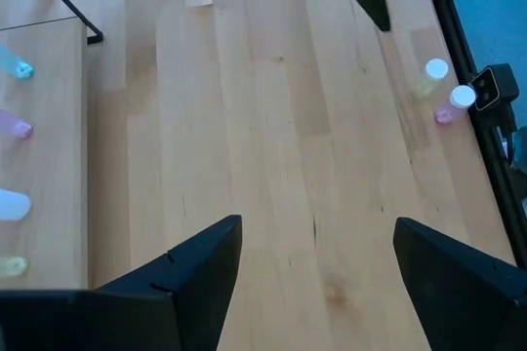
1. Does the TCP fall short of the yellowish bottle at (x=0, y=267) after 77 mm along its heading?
Yes.
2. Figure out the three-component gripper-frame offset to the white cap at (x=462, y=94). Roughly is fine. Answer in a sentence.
Head 191 mm to the right, 23 mm up and 287 mm forward.
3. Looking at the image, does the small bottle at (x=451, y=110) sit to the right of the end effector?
Yes.
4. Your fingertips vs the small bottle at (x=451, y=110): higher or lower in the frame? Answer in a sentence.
In the frame, the fingertips appear lower than the small bottle at (x=451, y=110).
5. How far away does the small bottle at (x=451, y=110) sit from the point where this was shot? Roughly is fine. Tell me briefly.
About 409 mm from the camera.
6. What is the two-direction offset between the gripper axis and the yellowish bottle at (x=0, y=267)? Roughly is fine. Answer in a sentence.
Slide 331 mm to the left and 155 mm down.
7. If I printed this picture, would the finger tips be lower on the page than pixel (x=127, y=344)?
No.
